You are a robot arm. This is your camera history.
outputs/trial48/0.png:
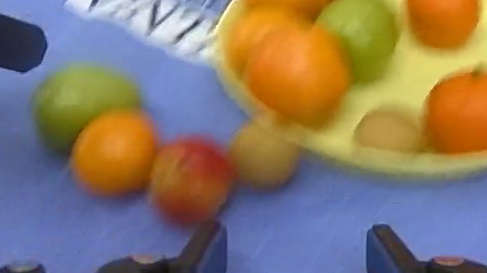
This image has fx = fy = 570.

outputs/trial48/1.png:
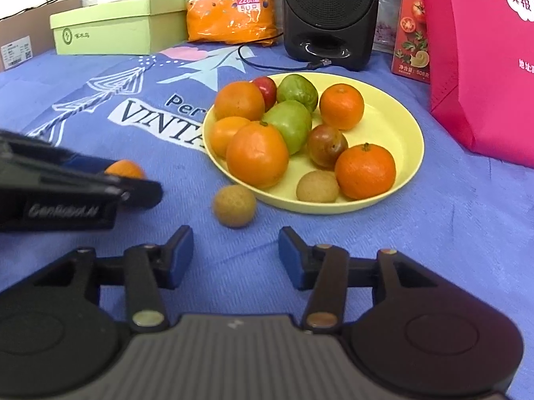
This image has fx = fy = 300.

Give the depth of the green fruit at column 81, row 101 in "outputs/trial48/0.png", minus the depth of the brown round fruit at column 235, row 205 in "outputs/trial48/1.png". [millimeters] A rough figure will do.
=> 46 millimeters
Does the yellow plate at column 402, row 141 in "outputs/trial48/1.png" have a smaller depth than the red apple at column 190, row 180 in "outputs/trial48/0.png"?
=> No
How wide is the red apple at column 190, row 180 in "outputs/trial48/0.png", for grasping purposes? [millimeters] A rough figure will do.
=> 28 millimeters
